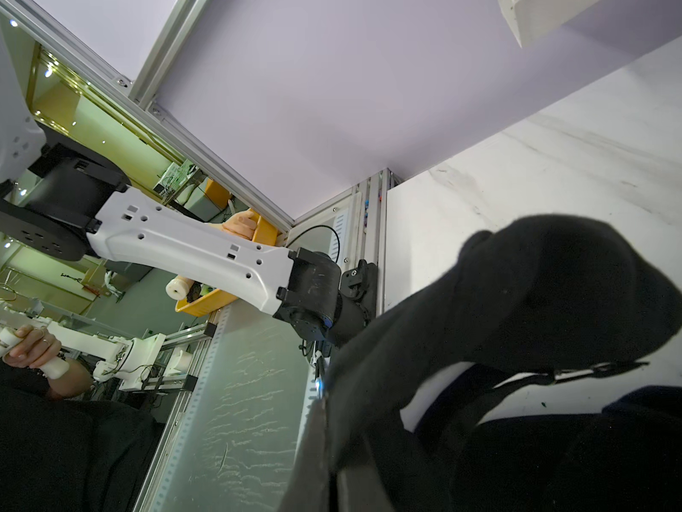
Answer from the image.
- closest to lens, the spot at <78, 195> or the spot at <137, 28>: The spot at <78, 195>.
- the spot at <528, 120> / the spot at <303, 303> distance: 40cm.
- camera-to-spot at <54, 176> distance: 25cm.
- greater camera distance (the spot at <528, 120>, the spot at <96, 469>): The spot at <96, 469>.
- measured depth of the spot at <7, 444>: 64cm.
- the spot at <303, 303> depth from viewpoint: 31cm.
